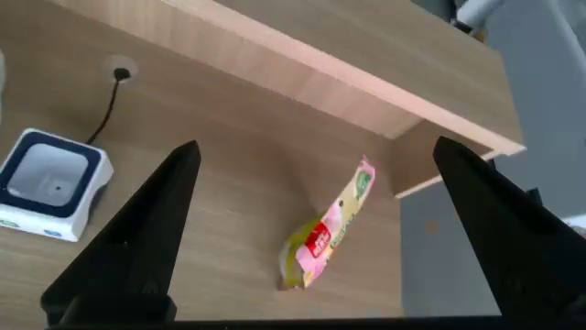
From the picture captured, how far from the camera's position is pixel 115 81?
0.462 meters

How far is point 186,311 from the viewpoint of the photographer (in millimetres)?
392

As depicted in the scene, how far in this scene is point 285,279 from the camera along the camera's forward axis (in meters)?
0.453

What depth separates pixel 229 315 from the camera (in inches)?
16.24
